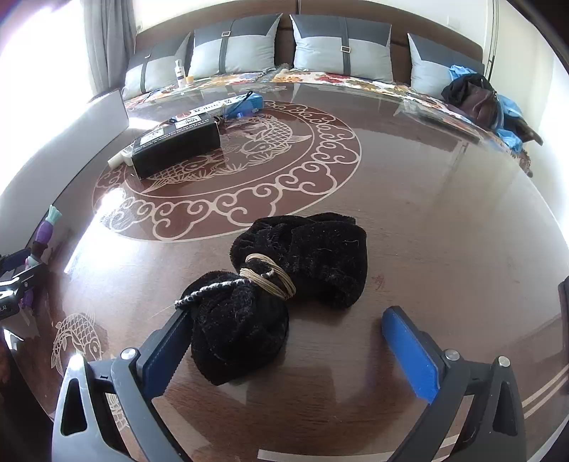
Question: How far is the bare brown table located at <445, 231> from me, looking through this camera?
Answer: 14.8 cm.

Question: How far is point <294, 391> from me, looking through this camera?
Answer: 8.9 cm.

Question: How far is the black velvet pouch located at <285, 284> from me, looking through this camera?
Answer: 10.1 cm.

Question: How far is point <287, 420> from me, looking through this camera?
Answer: 7.9 cm.

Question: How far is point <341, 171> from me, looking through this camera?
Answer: 19.0 cm.

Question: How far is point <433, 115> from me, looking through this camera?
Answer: 32.0 cm.

